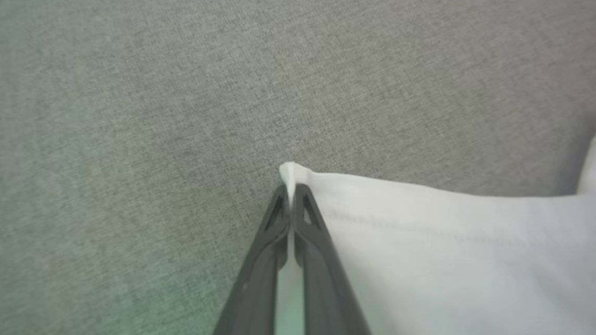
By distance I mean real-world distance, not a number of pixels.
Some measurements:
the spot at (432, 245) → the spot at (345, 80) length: 7.6 cm.
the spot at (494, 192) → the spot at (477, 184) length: 0.8 cm.
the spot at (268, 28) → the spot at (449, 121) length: 8.8 cm.
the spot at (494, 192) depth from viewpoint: 10.7 cm.
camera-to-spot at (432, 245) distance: 9.7 cm.
